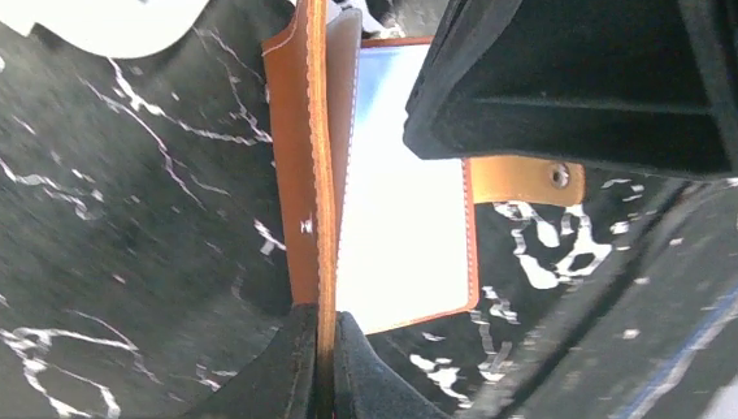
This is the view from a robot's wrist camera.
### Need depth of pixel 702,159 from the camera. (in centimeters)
approximately 12 centimeters

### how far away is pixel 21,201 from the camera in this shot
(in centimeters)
approximately 17 centimeters

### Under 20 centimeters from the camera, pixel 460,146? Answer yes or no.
yes

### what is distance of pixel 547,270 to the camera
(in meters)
approximately 0.26 meters

